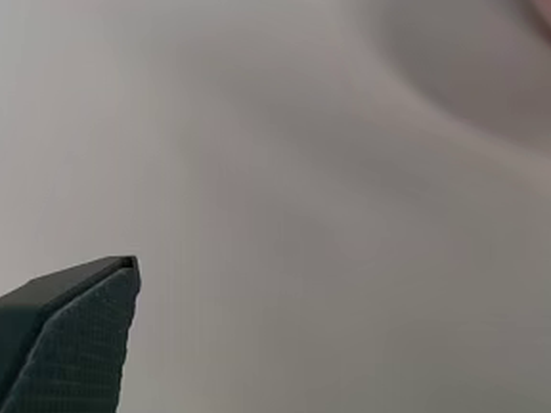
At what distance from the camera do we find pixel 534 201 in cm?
22.8

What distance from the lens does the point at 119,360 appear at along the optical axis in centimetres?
9.4

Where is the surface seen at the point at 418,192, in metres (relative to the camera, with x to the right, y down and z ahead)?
(0.044, -0.004, 0.233)

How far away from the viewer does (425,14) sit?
10.98 inches

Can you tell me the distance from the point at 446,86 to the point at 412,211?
0.179 feet

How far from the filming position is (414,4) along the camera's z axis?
11.10 inches

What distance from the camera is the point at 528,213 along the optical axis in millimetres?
226

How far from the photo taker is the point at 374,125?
0.820 feet

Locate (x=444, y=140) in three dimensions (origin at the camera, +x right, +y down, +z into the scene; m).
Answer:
(0.056, -0.022, 0.245)

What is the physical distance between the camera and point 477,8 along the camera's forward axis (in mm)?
279

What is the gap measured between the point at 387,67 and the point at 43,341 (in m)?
0.21

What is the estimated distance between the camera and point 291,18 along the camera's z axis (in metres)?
0.28

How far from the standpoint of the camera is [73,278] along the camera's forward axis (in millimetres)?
93

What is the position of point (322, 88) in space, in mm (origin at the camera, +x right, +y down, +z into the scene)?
(16, -40, 260)
